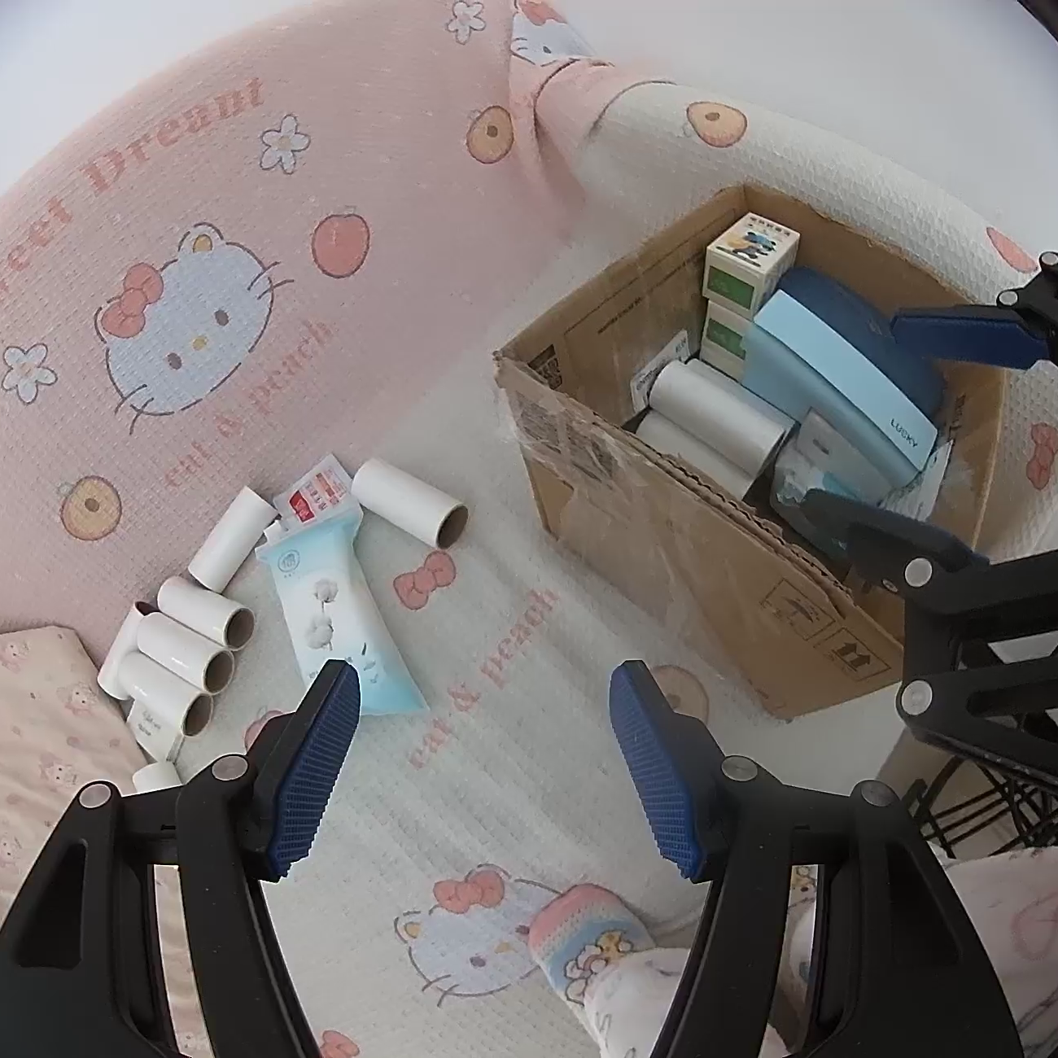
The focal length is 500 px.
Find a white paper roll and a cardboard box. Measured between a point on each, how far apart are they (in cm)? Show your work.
White paper roll: pixel (386, 490), depth ≈ 43.3 cm
Cardboard box: pixel (834, 626), depth ≈ 17.7 cm
Offset in the image plane ≈ 25.4 cm
Depth offset = 43.3 - 17.7 = 25.6 cm
Distance = √(offset in the image plane² + depth offset²) = √(25.4² + 25.6²) = 36.1 cm
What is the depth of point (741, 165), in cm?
29.7
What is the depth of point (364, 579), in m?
0.41
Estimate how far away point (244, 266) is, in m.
0.39
